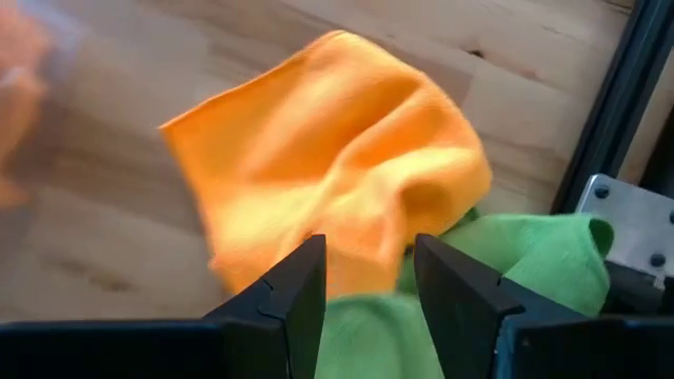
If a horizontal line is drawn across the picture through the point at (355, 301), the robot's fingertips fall above it.
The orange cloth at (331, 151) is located 12 cm from the end effector's fingertips.
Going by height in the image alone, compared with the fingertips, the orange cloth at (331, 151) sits higher.
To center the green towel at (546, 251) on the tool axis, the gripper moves 10 cm to the right and 4 cm down.
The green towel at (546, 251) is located 12 cm from the end effector's fingertips.
